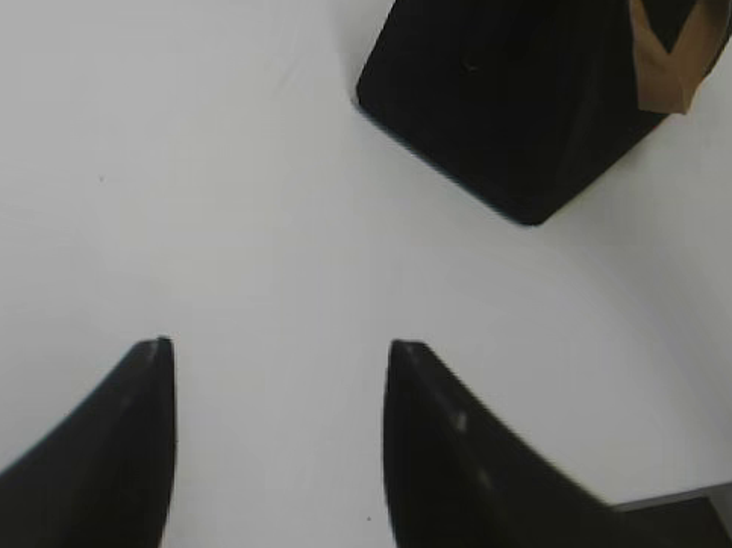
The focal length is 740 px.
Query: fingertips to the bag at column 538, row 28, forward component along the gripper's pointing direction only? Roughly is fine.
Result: 30 centimetres.
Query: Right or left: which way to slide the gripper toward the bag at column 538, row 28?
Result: Right.
